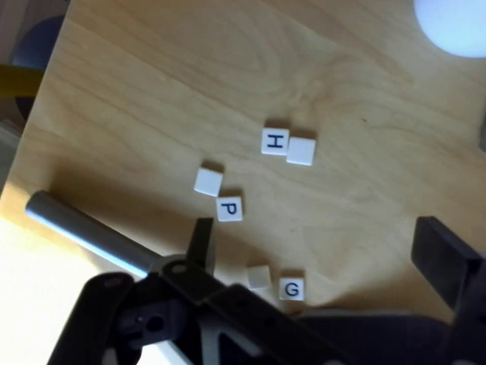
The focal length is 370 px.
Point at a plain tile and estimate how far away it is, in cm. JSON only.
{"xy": [300, 151], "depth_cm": 26.6}
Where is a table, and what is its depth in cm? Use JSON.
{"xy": [375, 167], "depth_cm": 26.6}
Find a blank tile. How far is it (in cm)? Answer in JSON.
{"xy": [259, 277], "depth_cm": 29.3}
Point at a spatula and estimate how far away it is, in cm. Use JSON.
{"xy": [91, 233], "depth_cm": 27.3}
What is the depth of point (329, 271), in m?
0.289
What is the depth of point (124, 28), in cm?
25.8
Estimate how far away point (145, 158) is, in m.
0.280
